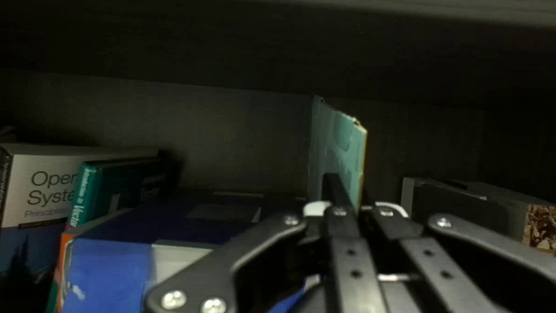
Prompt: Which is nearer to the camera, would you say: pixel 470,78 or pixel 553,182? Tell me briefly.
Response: Comparing how far pixel 470,78 and pixel 553,182 are from the camera, the nearer is pixel 470,78.

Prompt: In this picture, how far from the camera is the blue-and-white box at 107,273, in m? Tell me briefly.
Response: The blue-and-white box at 107,273 has a depth from the camera of 0.265 m.

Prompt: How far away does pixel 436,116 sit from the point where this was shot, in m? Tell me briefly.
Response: The depth of pixel 436,116 is 0.519 m.

